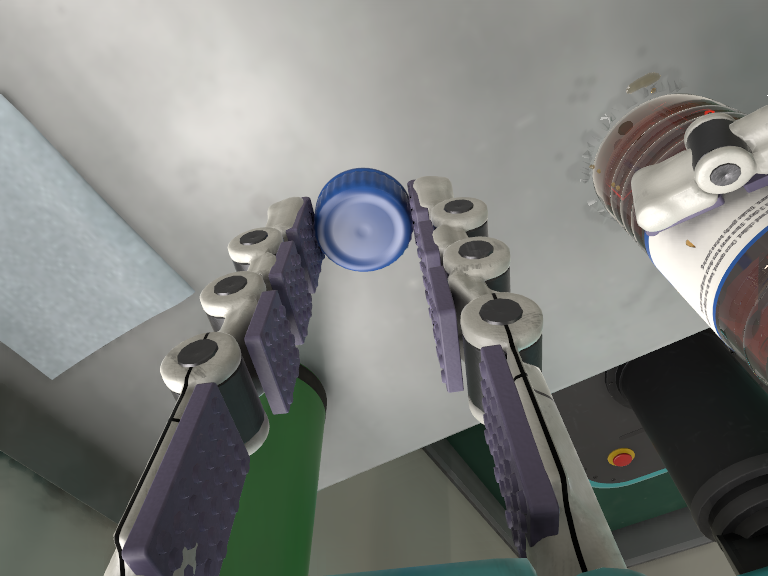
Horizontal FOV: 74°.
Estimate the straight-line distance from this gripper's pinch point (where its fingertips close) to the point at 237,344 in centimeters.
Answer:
5.9

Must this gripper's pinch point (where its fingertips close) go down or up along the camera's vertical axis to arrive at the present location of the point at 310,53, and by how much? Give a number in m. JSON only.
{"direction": "up", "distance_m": 0.089}

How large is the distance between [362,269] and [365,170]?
31 millimetres

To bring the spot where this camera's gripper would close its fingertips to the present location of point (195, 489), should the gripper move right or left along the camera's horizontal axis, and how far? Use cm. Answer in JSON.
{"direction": "left", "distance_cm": 2.3}

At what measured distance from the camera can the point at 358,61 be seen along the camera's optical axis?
0.722 feet

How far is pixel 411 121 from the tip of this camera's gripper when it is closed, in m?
0.109

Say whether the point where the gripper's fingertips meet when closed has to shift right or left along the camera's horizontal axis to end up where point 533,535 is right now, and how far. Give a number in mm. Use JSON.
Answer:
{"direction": "right", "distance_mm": 25}

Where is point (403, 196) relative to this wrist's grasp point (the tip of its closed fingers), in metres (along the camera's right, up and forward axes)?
(0.012, 0.016, 0.007)

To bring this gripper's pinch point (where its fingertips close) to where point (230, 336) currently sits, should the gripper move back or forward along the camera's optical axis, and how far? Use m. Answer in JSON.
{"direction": "back", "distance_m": 0.048}

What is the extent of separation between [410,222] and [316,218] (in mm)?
29

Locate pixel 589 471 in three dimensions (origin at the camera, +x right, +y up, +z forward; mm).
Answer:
(381, -340, 944)

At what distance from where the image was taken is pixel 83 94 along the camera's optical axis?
22.6cm

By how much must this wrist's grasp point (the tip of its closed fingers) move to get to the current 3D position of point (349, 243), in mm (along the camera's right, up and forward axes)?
(-5, 2, 9)

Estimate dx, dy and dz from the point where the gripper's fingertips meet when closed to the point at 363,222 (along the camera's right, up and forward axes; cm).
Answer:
(0.0, 0.8, 0.5)

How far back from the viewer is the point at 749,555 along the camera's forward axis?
0.538 m

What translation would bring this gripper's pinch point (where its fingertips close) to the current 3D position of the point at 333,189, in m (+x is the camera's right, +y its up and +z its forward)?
(-0.009, 0.018, 0.002)

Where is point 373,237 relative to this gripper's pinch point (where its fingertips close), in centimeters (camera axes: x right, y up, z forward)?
(0.3, 0.4, 0.8)

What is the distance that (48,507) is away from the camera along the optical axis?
38.5 centimetres

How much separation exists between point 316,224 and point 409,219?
0.028m

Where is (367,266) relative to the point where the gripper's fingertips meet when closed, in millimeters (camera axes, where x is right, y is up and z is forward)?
(1, -5, 13)
